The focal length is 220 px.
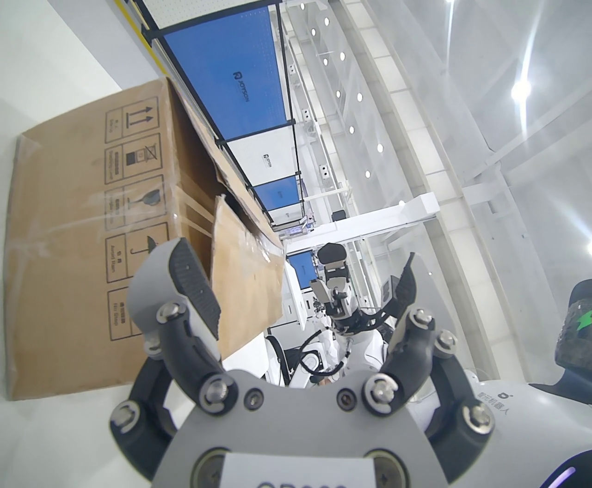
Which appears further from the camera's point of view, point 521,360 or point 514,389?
point 521,360

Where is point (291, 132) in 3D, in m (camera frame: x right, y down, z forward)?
(-0.157, -1.643, 3.222)

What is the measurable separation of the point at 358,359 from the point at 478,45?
19.280 ft

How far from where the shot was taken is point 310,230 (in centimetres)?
629.9

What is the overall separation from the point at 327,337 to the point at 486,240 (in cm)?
544.7

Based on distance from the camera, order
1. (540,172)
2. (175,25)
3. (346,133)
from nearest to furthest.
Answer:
(175,25), (540,172), (346,133)

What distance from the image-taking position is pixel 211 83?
2272mm

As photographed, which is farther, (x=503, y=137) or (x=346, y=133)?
(x=346, y=133)

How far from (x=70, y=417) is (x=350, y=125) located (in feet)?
26.62

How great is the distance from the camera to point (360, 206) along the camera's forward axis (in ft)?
23.20

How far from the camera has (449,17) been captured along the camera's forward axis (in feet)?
12.46

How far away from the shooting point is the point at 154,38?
1739 millimetres

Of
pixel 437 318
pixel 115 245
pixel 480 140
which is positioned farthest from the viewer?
pixel 480 140

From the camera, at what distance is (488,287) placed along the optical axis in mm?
5180

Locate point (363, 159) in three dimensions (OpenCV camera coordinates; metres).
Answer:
(1.963, -2.732, 7.088)

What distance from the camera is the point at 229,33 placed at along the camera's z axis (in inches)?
73.06

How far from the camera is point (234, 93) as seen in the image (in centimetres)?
243.9

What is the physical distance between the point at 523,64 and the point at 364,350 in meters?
5.28

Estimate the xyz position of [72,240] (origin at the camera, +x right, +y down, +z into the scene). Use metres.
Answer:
(-0.170, -0.003, 0.154)

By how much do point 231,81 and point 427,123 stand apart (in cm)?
509.5

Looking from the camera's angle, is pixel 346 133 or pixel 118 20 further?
pixel 346 133

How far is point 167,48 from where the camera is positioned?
6.082ft

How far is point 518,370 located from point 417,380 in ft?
25.41
